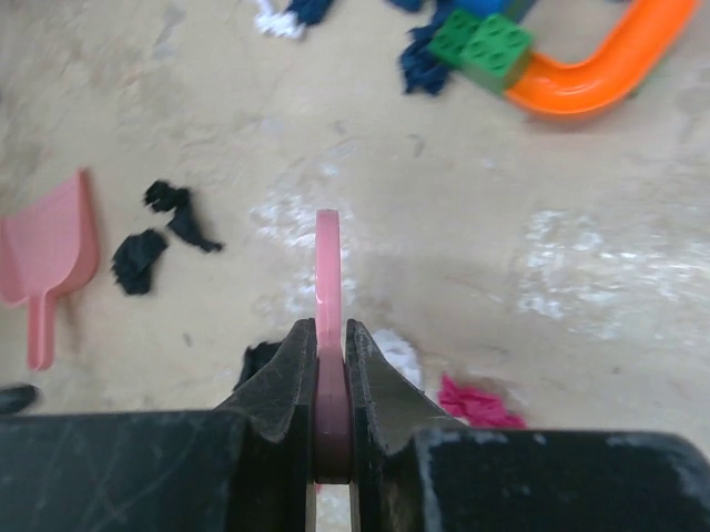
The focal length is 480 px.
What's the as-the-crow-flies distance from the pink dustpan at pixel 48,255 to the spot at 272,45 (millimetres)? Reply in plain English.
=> Around 341 mm, point to point.
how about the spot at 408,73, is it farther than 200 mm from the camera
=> Yes.
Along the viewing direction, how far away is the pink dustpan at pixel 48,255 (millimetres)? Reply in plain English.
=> The pink dustpan at pixel 48,255 sits about 525 mm away.
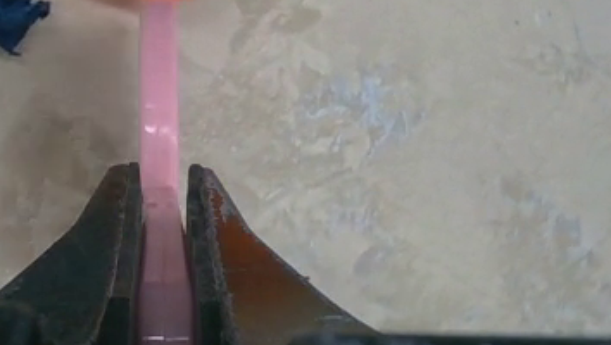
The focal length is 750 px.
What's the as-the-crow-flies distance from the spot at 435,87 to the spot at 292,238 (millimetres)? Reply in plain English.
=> Around 117 mm, point to point.
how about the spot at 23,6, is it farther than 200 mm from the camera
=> Yes.
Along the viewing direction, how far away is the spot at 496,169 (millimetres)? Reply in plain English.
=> The spot at 496,169 sits about 429 mm away.
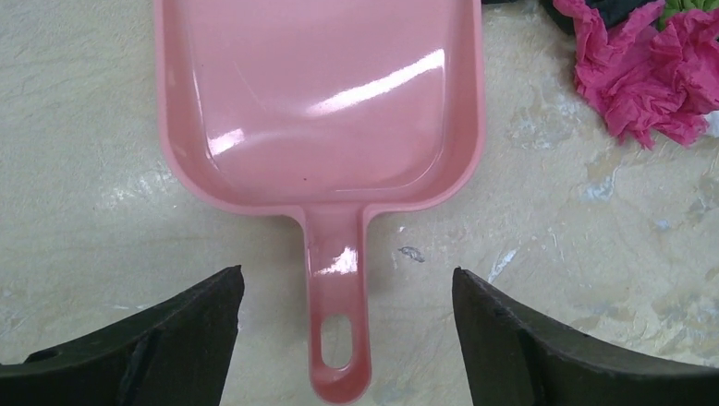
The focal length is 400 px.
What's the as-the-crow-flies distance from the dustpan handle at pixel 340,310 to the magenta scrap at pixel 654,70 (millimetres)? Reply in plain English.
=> Around 200 mm, point to point.
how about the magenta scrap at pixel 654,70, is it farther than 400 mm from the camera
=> No.
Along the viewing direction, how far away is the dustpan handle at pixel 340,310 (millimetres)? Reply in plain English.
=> The dustpan handle at pixel 340,310 sits about 175 mm away.
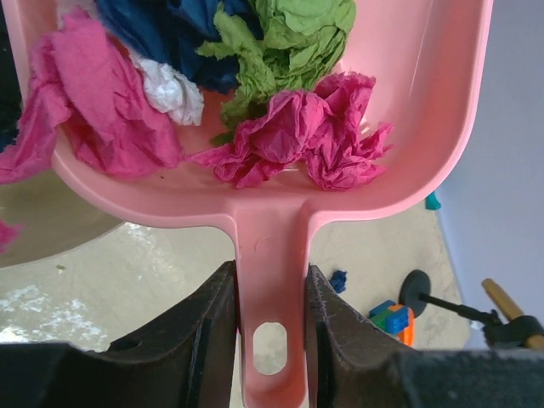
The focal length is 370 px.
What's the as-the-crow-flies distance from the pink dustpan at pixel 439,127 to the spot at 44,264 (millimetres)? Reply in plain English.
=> Around 391 mm, point to point.
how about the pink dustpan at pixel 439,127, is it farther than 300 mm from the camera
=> No.
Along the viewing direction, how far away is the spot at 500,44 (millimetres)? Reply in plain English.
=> The spot at 500,44 sits about 543 mm away.
